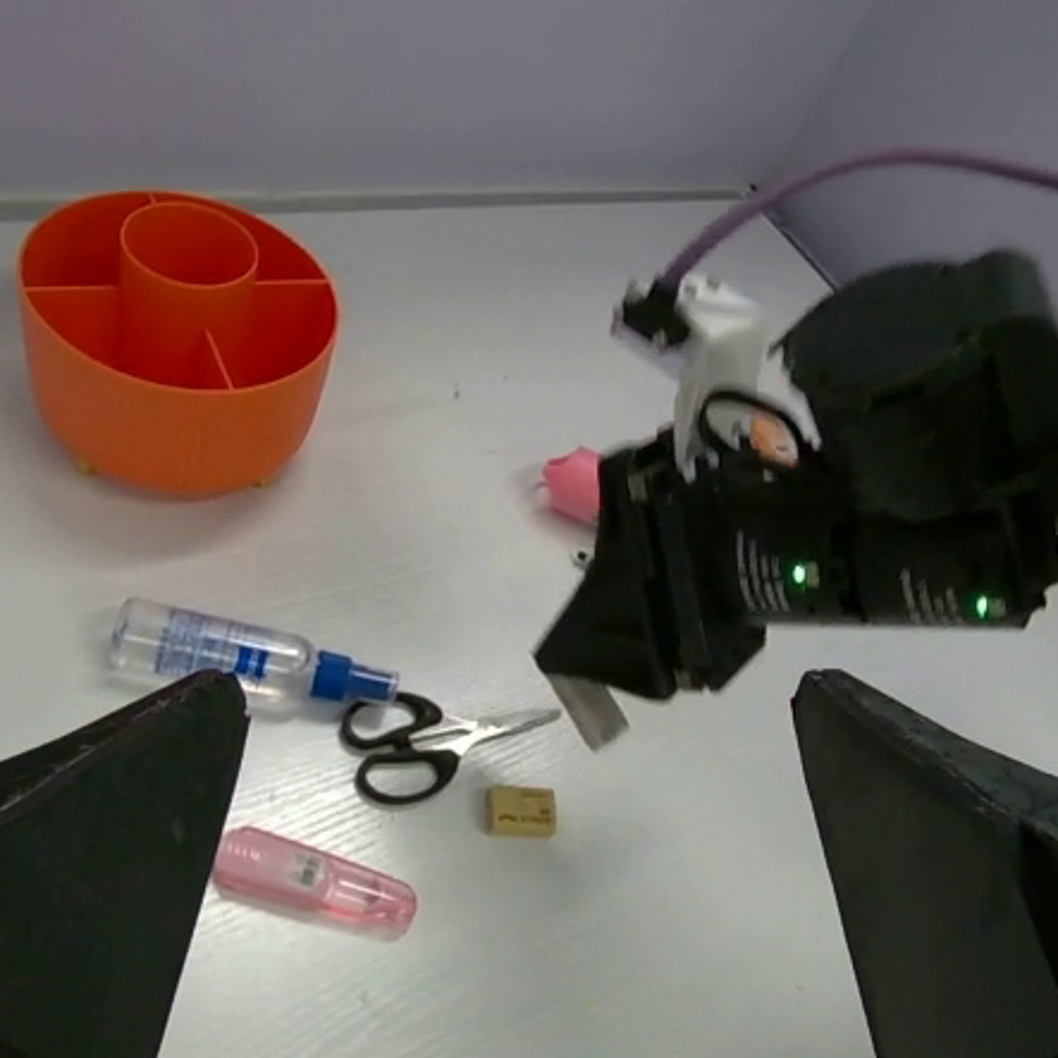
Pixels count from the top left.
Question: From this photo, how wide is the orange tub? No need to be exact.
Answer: Roughly 0.14 m

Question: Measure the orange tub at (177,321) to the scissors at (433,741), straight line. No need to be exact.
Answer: Roughly 0.23 m

